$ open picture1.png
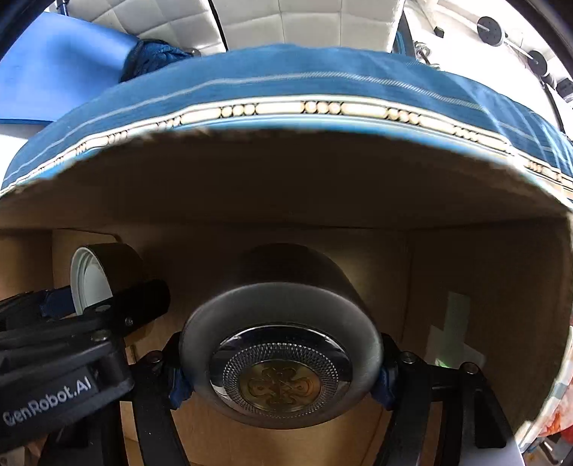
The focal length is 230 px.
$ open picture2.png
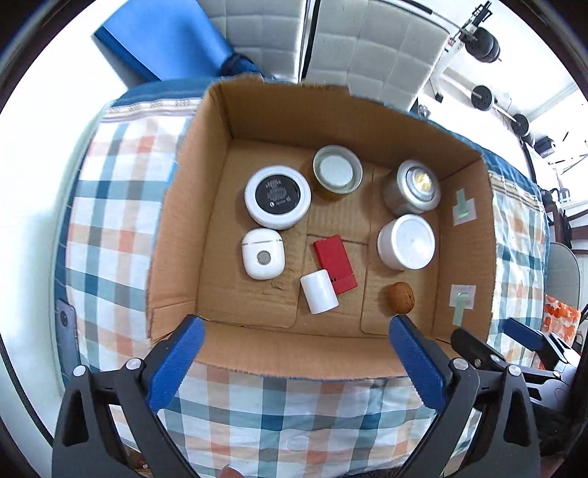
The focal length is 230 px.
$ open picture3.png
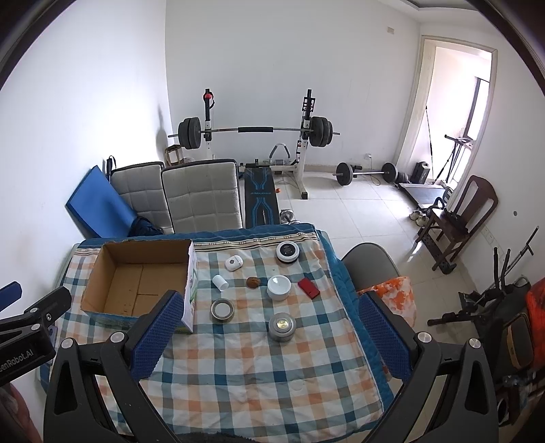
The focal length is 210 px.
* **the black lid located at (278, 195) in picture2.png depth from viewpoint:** 233 millimetres
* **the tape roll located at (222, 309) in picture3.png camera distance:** 516 millimetres
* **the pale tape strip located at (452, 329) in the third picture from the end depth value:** 77 millimetres
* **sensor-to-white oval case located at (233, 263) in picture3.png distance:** 629 millimetres
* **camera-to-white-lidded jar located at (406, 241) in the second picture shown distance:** 233 millimetres
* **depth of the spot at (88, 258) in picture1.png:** 105 millimetres
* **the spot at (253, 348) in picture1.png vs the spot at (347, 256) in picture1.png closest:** The spot at (253, 348) in picture1.png
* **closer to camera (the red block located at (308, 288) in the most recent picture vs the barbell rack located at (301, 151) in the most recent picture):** The red block
